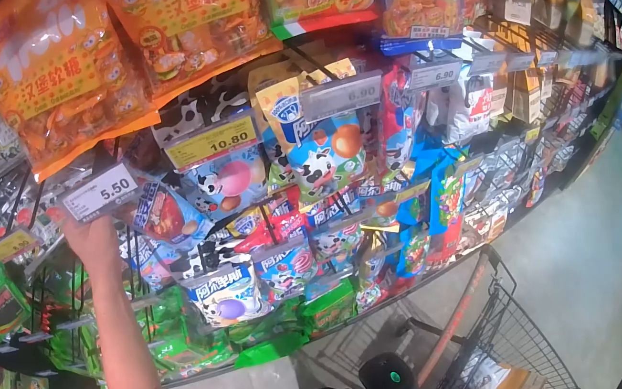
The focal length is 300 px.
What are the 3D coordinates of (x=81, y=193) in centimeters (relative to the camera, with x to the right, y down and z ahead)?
(-24.0, -0.8, 24.3)

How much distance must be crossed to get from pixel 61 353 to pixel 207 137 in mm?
1036

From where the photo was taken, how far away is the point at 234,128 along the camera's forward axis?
0.944ft

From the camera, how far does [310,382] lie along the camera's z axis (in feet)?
3.853

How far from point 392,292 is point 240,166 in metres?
1.041

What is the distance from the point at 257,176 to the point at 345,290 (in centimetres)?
73.9

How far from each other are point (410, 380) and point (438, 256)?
34.06 inches

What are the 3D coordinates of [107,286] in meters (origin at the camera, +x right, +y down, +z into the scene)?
(-0.245, 0.108, 0.282)

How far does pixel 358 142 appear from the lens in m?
0.483

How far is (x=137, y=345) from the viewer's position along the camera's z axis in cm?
30.8

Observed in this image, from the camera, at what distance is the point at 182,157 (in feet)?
0.932

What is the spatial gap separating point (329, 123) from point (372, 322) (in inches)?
46.97

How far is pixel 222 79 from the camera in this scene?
0.446 m

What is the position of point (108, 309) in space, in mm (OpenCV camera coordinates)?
(-250, 141, 283)

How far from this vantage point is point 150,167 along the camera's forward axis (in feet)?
1.576

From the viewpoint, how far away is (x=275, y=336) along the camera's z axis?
1043 mm

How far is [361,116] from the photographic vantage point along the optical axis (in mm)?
513
